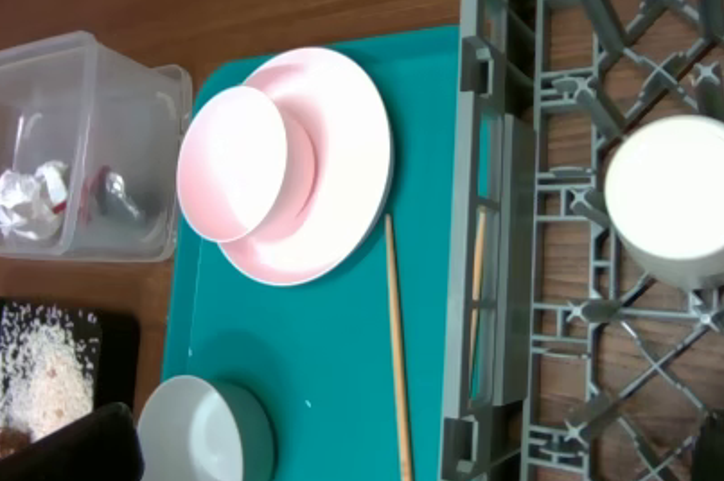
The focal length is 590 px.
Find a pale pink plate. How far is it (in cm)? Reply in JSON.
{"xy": [320, 90], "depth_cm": 45.7}
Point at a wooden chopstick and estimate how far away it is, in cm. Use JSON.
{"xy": [392, 266], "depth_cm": 41.0}
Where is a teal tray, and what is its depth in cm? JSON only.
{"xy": [293, 341], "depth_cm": 45.1}
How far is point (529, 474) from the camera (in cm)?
33.5
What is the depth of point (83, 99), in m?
0.46
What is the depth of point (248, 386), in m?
0.47
